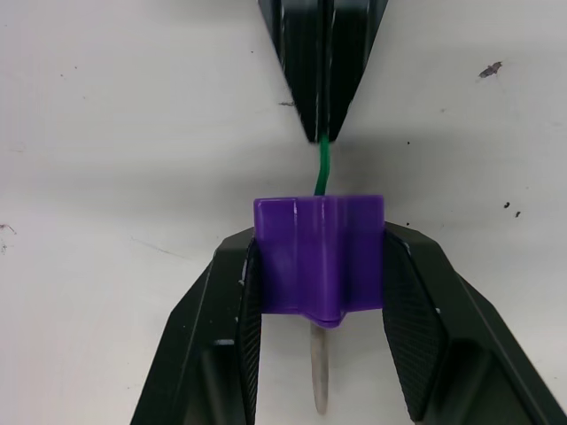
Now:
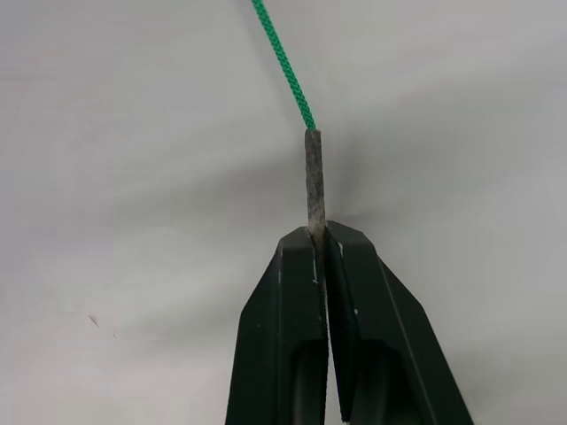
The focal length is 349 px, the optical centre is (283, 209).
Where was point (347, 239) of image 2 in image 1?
on the gripper
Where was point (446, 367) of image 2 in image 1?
on the gripper
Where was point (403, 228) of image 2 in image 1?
out of view
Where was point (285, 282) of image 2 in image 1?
on the gripper
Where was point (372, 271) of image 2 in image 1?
on the gripper
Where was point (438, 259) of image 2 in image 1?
out of view
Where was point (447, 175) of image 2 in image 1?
out of view
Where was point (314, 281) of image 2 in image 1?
on the gripper
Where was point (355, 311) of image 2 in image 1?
on the gripper
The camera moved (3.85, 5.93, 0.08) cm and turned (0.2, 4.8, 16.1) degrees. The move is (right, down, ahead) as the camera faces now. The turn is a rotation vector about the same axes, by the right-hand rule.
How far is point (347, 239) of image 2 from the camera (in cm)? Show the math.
In image 1: it moves with the camera, so can't triangulate
Depth by eye ~ 8.1 cm
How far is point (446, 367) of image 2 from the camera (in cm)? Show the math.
In image 1: it moves with the camera, so can't triangulate
Depth by eye ~ 5.7 cm
